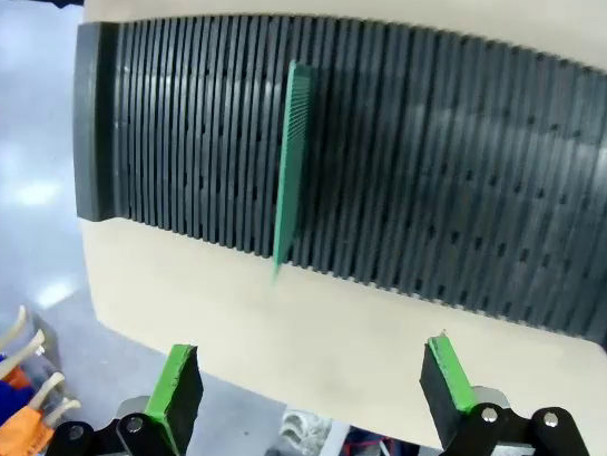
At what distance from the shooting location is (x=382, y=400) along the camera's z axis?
0.33 m

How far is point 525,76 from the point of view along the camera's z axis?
204mm

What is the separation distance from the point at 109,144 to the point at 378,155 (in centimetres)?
23.0

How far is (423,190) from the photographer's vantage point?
247 millimetres

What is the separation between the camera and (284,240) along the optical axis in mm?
258

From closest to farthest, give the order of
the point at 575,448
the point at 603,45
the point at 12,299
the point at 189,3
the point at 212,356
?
1. the point at 575,448
2. the point at 603,45
3. the point at 189,3
4. the point at 212,356
5. the point at 12,299

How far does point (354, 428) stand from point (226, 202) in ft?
4.38

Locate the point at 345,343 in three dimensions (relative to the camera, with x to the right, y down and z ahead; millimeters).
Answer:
(34, 93, 316)

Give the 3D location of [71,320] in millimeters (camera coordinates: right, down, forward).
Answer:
(-1385, 542, 2094)

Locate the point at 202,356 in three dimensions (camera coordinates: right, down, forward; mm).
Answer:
(-105, 131, 393)

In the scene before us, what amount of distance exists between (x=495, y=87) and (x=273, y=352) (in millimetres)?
279

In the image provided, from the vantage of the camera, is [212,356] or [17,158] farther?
[17,158]

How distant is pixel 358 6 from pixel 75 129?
0.25m

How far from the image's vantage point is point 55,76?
64.05 inches

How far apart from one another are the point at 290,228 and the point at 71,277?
2137mm

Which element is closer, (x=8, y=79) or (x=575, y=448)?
(x=575, y=448)

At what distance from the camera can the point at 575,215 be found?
0.21 metres

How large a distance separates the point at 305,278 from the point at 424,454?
1.23 m

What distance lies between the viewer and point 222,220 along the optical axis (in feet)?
1.01

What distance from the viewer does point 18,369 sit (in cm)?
234.4

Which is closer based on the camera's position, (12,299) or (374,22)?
(374,22)

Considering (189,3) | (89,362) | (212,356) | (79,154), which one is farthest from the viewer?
(89,362)

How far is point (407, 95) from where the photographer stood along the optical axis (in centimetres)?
23.5
